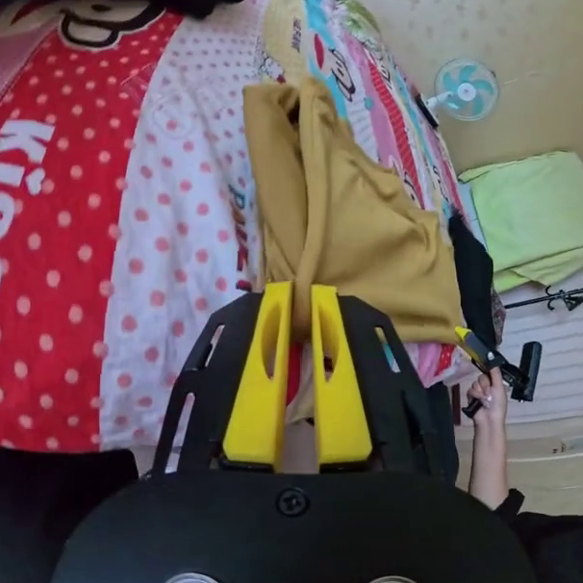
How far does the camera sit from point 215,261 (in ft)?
0.549

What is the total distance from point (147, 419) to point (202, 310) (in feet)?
0.249

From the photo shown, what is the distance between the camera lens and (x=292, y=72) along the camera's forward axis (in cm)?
32.7

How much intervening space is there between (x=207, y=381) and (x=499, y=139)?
248.1cm

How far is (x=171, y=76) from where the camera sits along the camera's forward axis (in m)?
0.169

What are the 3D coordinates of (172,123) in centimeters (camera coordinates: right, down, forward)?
(-8.6, -11.9, 16.2)

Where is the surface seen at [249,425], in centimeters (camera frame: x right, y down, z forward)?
(-1.1, 3.6, 6.8)

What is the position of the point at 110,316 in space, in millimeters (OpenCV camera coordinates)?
(-92, 13, 121)

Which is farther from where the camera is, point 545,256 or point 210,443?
point 545,256

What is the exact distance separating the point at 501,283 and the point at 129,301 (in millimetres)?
2435

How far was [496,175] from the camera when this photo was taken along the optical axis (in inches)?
69.13

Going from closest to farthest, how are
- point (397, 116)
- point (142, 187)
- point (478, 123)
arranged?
point (142, 187) < point (397, 116) < point (478, 123)

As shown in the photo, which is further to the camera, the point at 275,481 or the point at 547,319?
the point at 547,319

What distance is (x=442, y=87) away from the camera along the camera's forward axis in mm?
1083

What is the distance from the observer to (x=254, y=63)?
26.0cm

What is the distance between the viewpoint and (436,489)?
4.5cm

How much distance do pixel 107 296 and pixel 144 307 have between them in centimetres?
2.1

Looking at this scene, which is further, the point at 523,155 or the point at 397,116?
the point at 523,155

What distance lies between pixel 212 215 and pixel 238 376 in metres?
0.122

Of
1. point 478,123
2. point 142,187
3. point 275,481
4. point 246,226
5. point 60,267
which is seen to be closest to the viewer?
point 275,481

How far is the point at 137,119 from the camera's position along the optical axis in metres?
0.144

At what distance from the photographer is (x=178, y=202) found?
15.7 cm

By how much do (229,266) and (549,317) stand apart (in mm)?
2670
